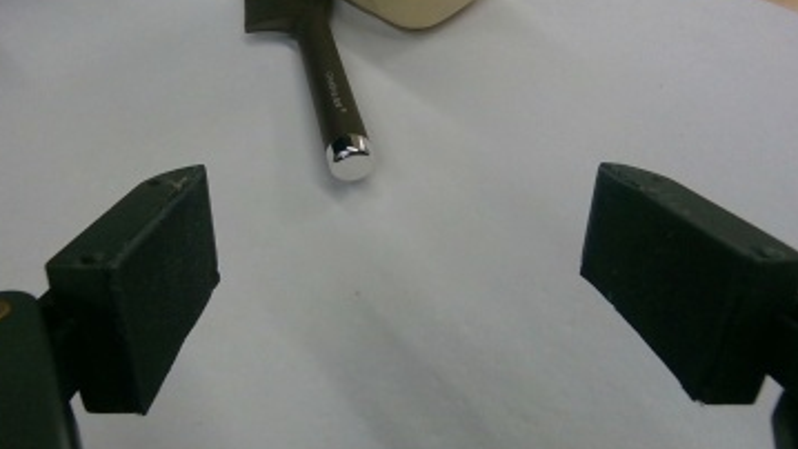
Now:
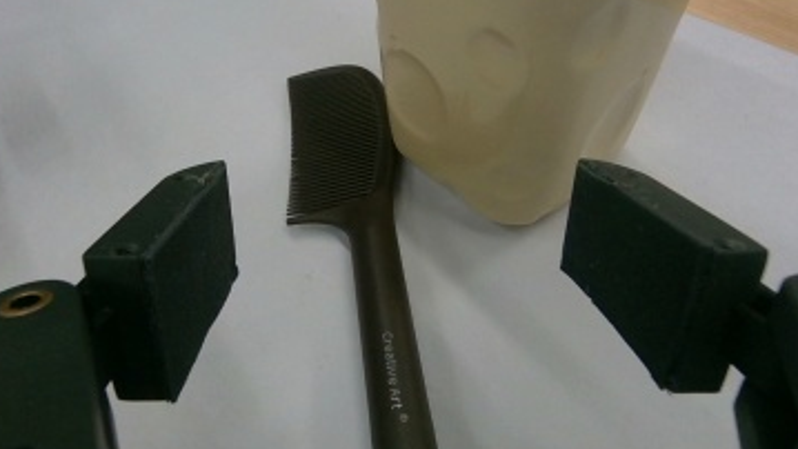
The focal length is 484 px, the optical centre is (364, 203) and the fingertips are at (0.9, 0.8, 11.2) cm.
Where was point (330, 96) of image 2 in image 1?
out of view
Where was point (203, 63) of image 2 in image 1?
out of view
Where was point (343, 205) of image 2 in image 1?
[289, 15]
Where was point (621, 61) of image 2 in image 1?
out of view
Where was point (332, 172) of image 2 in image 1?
out of view
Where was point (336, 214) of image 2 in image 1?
[284, 21]
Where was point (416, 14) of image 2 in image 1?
out of view
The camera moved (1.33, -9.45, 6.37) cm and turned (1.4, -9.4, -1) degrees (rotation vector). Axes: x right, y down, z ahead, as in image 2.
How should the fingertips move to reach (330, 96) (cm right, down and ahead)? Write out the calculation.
Same point in image 1: out of view, so can't triangulate
Estimated depth ≈ 24.9 cm
Right of the camera = (x − centre x) × depth / focal length = (330 − 364) × 24.9 / 484 = -1.7 cm
Down from the camera = (y − centre y) × depth / focal length = (96 − 203) × 24.9 / 484 = -5.5 cm
Offset = (right, down, depth) − fingertips = (-1.7, -5.5, 24.9) − (0.9, 0.8, 11.2) = (-2.6, -6.3, 13.7) cm
Between the fingers? no
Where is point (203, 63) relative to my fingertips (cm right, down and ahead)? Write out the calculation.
Same point in image 1: out of view, so can't triangulate
Estimated depth ≈ 29.0 cm
Right of the camera = (x − centre x) × depth / focal length = (203 − 364) × 29.0 / 484 = -9.6 cm
Down from the camera = (y − centre y) × depth / focal length = (63 − 203) × 29.0 / 484 = -8.4 cm
Offset = (right, down, depth) − fingertips = (-9.6, -8.4, 29.0) − (0.9, 0.8, 11.2) = (-10.5, -9.2, 17.8) cm
Between the fingers? no
